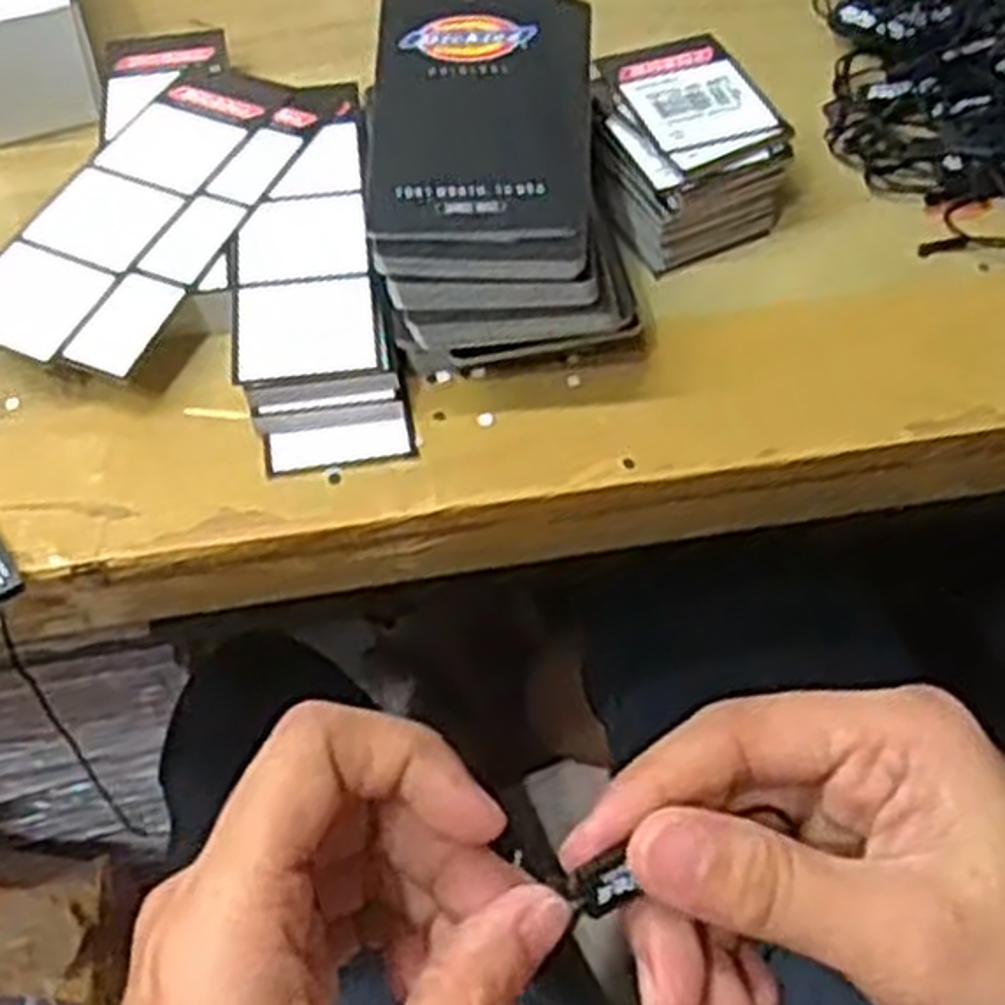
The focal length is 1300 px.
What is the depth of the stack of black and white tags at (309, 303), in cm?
35.8
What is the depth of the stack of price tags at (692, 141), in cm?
37.1
